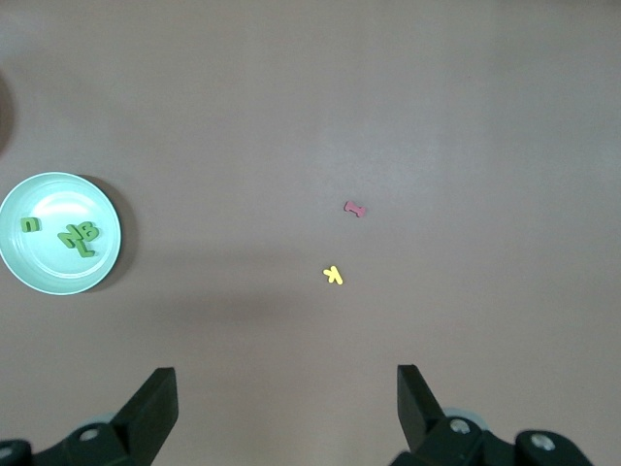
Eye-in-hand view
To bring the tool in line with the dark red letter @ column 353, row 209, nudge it right.
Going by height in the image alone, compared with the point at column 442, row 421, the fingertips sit higher.
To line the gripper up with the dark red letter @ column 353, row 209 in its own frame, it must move 4.9 cm up.
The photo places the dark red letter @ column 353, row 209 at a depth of 59.1 cm.
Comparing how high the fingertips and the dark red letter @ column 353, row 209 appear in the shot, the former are lower.
